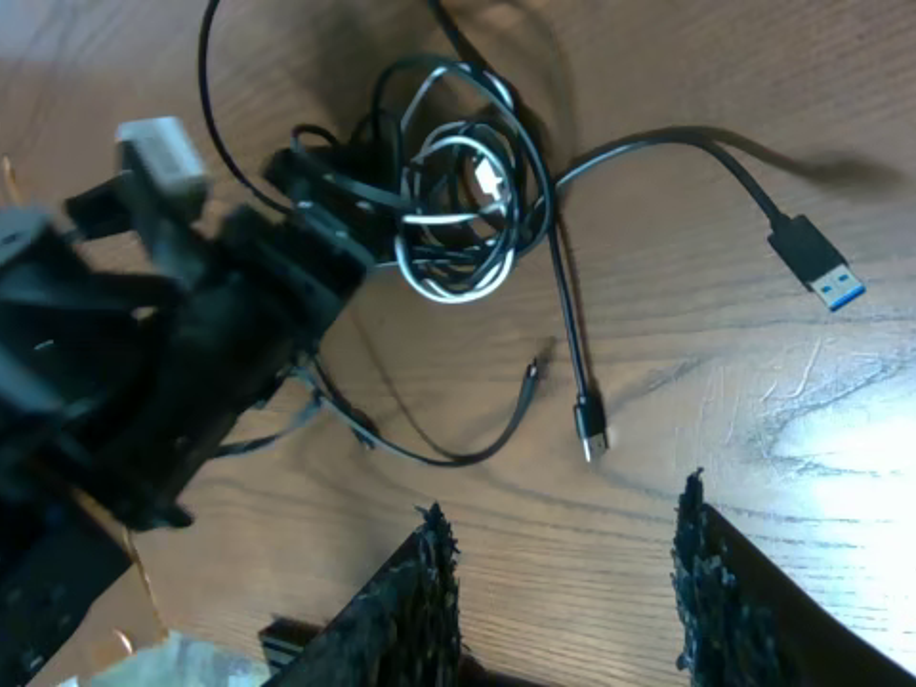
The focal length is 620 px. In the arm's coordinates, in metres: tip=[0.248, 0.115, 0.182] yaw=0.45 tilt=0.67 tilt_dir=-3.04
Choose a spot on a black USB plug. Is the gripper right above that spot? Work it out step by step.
Black USB plug: pixel (813, 260)
Spot straight below the gripper: (833, 347)
Gap right in the picture ≈ -0.010 m
Gap up in the picture ≈ 0.035 m
Picture right, in the arm's axes = (cos(yaw), sin(yaw)) = (cos(0.45), sin(0.45)) = (0.900, 0.435)
Picture up, in the arm's axes = (-sin(yaw), cos(yaw)) = (-0.435, 0.900)
Move = gap right × picture right + gap up × picture up = -0.010 × (0.900, 0.435) + 0.035 × (-0.435, 0.900) = (-0.024, 0.027) m
New position = tip + move = (0.248, 0.115) + (-0.024, 0.027) = (0.224, 0.142) m
Distance to move = √((-0.024)² + 0.027²) = 0.036 m
Lined up (within 0.02 m)? 0.036 ≥ 0.02, so no
